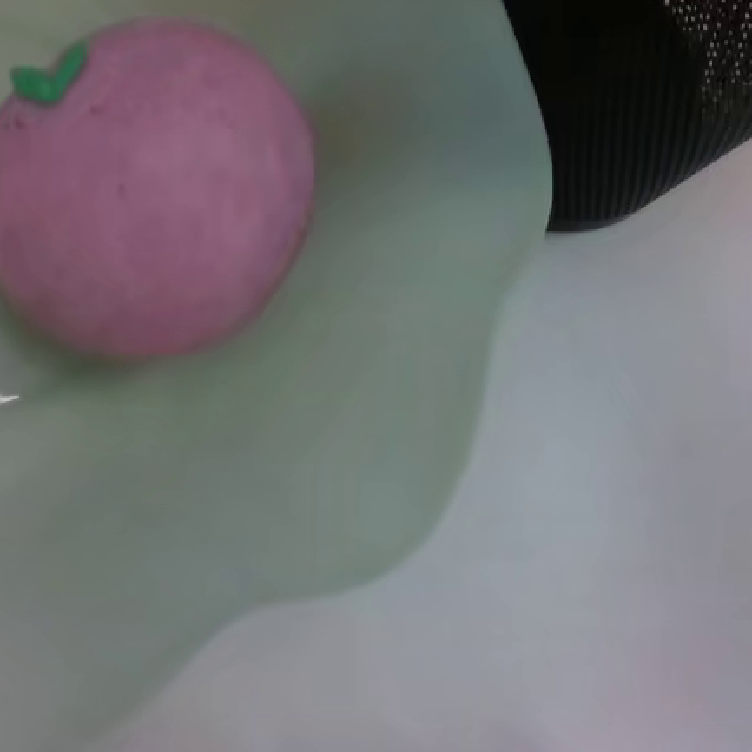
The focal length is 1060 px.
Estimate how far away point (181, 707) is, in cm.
21.4
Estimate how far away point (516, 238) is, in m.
0.200
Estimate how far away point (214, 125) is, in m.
0.187
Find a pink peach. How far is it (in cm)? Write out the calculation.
Location: (145, 179)
Edge pixels: (142, 21), (142, 358)
Span in pixels = 358 - 21 = 337 px
True span ≈ 6.3 cm
Distance from the camera = focal length × true span / span in pixels = 1060 × 6.3 / 337 = 19.8 cm
